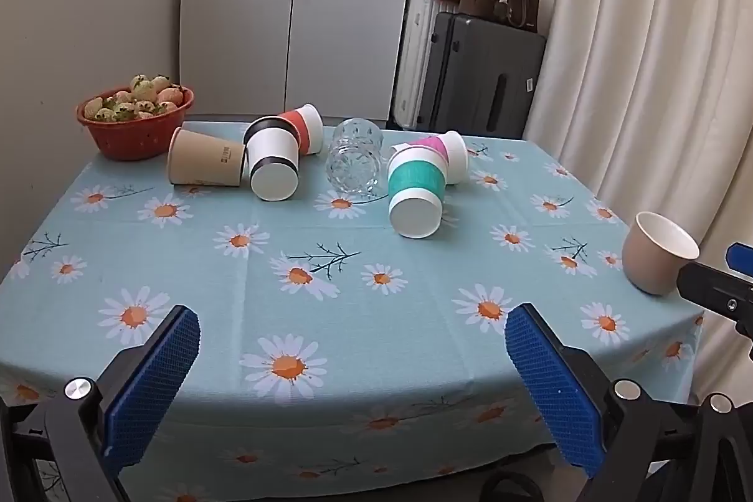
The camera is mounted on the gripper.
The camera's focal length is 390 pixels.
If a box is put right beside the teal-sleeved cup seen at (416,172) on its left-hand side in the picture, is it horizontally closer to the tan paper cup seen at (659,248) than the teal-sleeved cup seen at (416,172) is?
no
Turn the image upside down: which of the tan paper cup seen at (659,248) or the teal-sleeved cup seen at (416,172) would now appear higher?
the tan paper cup
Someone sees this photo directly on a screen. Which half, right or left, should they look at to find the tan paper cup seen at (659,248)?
right
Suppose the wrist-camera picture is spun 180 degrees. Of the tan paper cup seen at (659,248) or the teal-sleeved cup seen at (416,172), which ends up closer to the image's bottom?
the teal-sleeved cup
